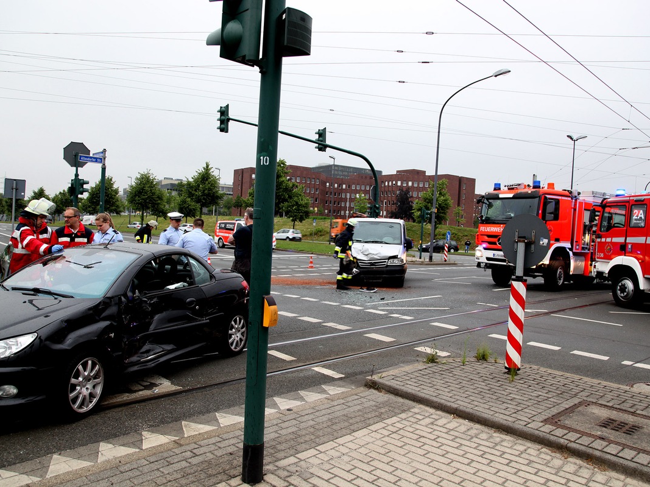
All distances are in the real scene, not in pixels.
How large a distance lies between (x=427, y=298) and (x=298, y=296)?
347 centimetres

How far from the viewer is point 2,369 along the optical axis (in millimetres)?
4059

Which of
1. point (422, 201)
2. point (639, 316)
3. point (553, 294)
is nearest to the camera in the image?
point (639, 316)

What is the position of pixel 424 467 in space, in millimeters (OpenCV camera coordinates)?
(702, 1585, 3745)

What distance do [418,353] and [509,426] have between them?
3167mm

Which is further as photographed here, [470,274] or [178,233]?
[470,274]

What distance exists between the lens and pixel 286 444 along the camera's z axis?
4.06 metres

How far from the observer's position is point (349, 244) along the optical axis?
1494cm

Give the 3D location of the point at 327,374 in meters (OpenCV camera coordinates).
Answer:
(0.03, 1.57, 6.36)

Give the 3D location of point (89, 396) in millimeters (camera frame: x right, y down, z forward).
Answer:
(-2065, 1346, 4652)

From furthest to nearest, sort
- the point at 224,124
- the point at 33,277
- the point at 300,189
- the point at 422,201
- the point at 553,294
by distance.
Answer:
the point at 422,201 > the point at 300,189 > the point at 224,124 > the point at 553,294 > the point at 33,277

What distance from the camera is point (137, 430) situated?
173 inches

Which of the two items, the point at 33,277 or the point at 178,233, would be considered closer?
the point at 33,277

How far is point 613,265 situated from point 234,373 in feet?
38.7

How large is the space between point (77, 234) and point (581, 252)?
52.1 feet

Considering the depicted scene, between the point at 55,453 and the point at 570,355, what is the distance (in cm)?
695

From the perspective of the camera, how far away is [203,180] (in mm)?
51614

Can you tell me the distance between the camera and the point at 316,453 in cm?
390

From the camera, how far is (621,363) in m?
7.59

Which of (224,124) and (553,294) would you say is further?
(224,124)

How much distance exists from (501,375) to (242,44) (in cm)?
473

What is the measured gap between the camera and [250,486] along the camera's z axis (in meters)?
3.34

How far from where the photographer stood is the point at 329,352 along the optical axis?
24.4 feet
